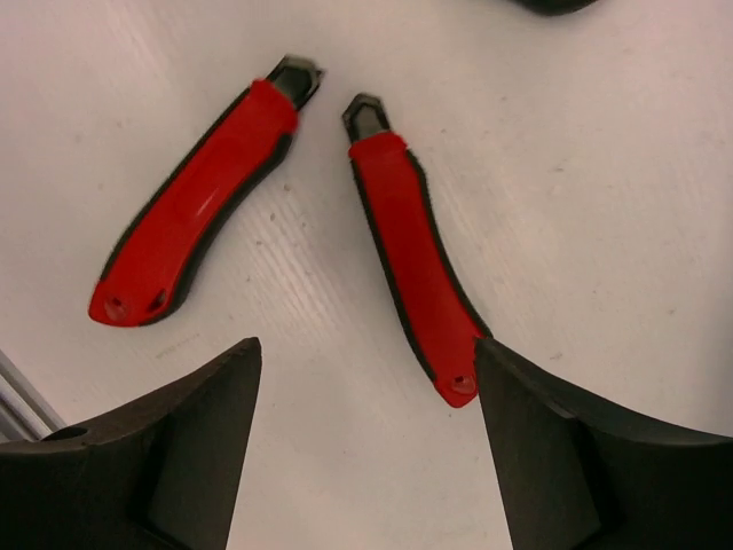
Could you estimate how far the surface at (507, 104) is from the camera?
Around 20.8 cm.

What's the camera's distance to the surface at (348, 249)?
Around 22.8 cm.

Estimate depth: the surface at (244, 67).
Around 20.2 cm.

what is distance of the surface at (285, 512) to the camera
Around 27.7 cm.

